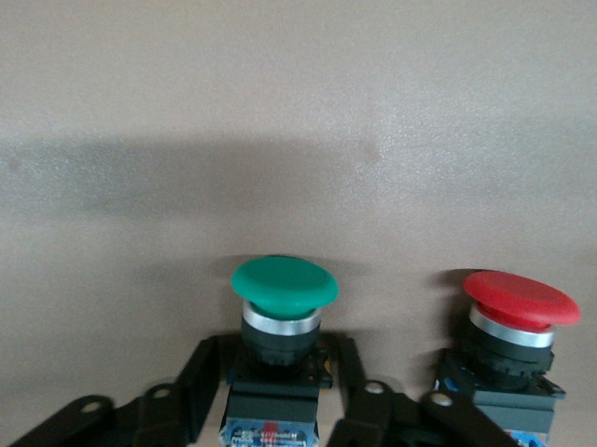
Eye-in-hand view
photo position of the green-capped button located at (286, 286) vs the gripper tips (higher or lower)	higher
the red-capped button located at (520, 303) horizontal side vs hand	right
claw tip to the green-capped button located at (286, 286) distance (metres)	0.055
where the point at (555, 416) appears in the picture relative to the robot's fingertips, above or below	below
